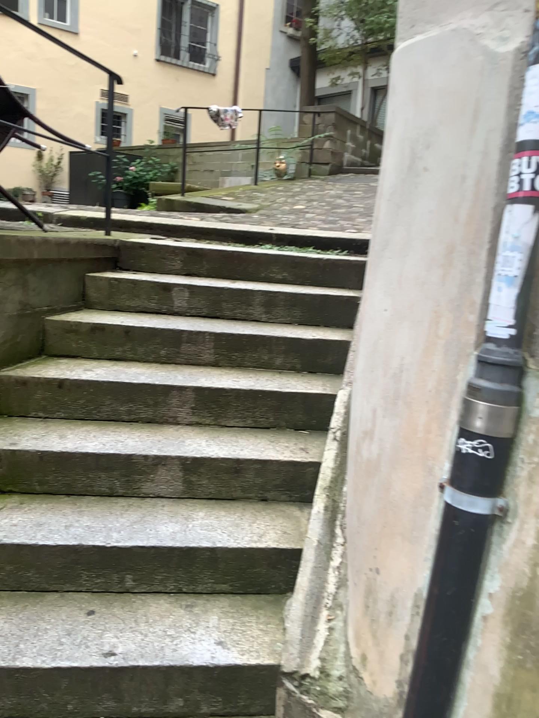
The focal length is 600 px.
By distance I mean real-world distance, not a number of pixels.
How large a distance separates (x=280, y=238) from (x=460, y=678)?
2.92m

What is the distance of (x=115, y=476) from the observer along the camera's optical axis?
2.23 metres

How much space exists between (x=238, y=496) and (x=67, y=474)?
64 centimetres

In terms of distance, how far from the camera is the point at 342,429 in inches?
80.4

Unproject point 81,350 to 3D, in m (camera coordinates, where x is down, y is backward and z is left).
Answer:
(0.00, -2.76, 0.87)

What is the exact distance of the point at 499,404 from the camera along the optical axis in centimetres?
126

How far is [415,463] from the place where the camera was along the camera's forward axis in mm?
1469

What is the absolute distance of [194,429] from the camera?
8.16ft

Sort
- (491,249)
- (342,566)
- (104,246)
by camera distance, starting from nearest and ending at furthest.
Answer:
(491,249)
(342,566)
(104,246)

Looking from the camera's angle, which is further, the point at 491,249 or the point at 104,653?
the point at 104,653

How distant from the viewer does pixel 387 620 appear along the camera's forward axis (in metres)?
1.50

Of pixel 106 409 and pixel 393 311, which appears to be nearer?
pixel 393 311

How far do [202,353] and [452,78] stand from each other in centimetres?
172

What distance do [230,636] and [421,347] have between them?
1045 millimetres

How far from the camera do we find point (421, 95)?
5.10ft

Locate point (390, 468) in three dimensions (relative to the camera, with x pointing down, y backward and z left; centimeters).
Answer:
(31, -156, -32)

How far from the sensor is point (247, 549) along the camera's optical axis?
2010mm

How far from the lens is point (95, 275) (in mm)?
3107

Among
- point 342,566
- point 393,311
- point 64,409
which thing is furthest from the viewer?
point 64,409

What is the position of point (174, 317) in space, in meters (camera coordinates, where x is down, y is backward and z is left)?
(-0.17, -3.01, 0.48)

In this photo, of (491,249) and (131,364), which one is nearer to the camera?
(491,249)

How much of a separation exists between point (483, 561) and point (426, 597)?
0.15 m

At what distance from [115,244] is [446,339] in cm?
235
